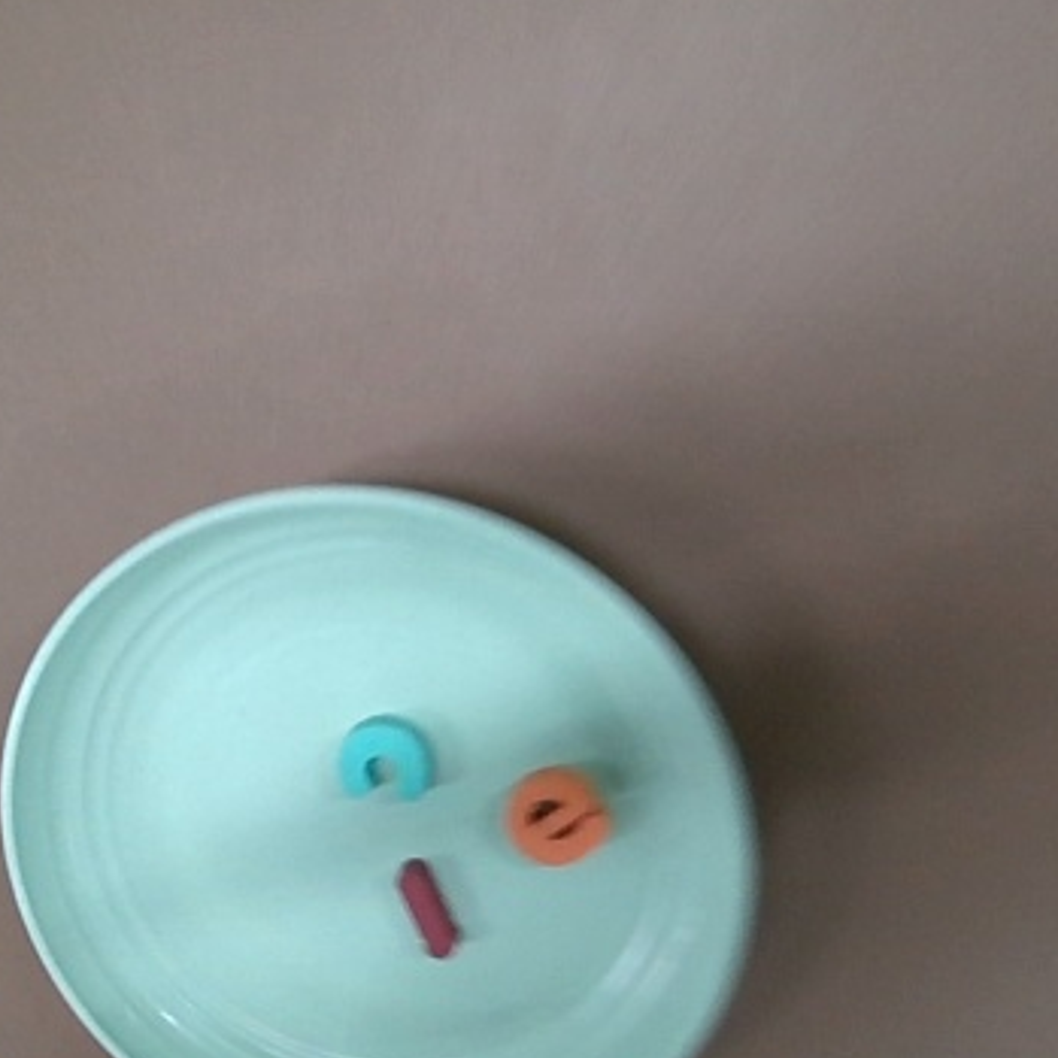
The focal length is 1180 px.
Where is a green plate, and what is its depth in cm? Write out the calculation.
Position in the image: (219, 923)
Opposite edges: (4, 833), (753, 833)
Size in pixels = 753 − 4 = 749 px
Physical size ≈ 19.4 cm
Distance = focal length × physical size / size in pixels = 1180 × 19.4 / 749 = 30.6 cm
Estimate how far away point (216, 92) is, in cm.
26.9
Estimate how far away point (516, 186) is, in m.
0.267
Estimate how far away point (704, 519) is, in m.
0.285
